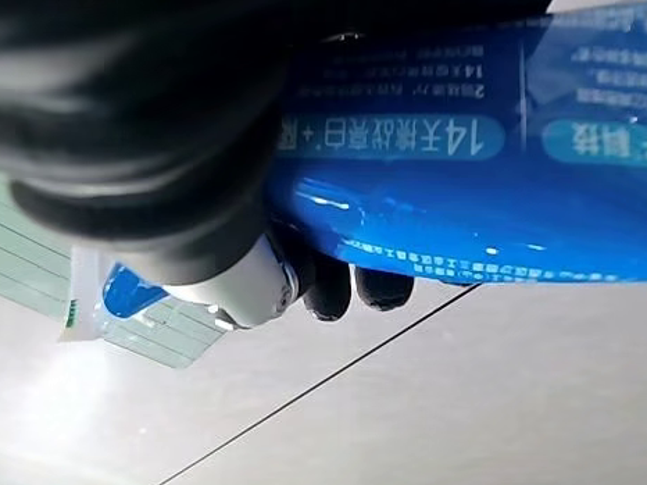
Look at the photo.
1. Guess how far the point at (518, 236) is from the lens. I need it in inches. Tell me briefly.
Seen from the camera, the point at (518, 236) lies at a depth of 2.8 inches.
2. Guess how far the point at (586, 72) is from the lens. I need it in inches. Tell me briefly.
Seen from the camera, the point at (586, 72) lies at a depth of 2.8 inches.
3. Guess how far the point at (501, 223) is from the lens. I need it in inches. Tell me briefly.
Seen from the camera, the point at (501, 223) lies at a depth of 2.8 inches.
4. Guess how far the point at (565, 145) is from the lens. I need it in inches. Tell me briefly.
Seen from the camera, the point at (565, 145) lies at a depth of 2.8 inches.
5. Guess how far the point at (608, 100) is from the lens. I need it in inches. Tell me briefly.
Seen from the camera, the point at (608, 100) lies at a depth of 2.8 inches.
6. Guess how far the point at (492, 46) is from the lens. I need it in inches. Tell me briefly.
Seen from the camera, the point at (492, 46) lies at a depth of 3.0 inches.
